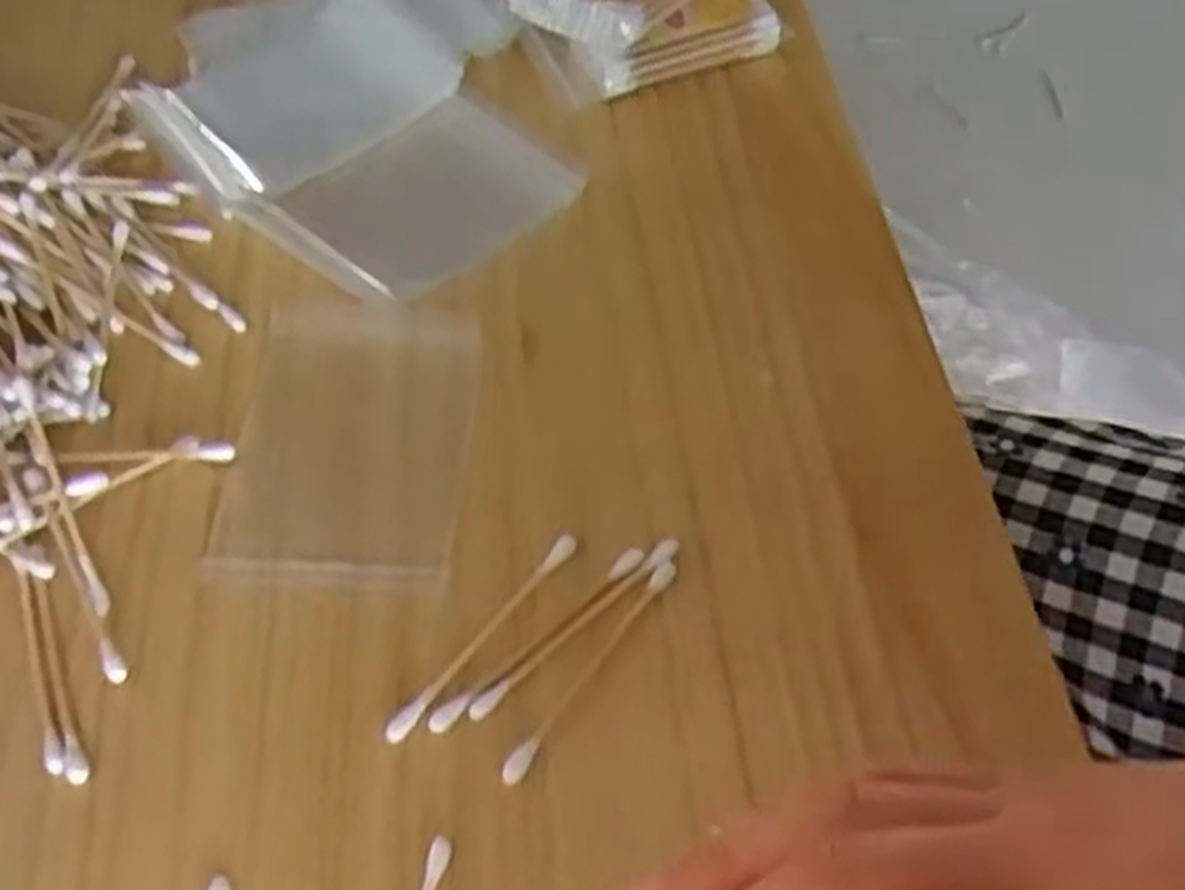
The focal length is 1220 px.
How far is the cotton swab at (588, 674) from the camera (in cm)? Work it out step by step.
Opposite edges: (673, 560), (503, 784)
Physical size: about 7.1 cm
Size in the image = sqrt((673 - 503)^2 + (784 - 560)^2) = 281 px
Distance from the camera = focal length * physical size / size in the image = 1220 * 7.1 / 281 = 30.8 cm
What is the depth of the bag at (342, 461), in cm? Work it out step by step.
Opposite edges: (338, 302), (338, 587)
Physical size: about 8.2 cm
Size in the image = 587 - 302 = 285 px
Distance from the camera = focal length * physical size / size in the image = 1220 * 8.2 / 285 = 35.1 cm
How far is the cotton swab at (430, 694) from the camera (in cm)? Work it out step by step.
Opposite edges: (576, 537), (386, 741)
Physical size: about 7.1 cm
Size in the image = sqrt((576 - 386)^2 + (741 - 537)^2) = 279 px
Distance from the camera = focal length * physical size / size in the image = 1220 * 7.1 / 279 = 31.0 cm
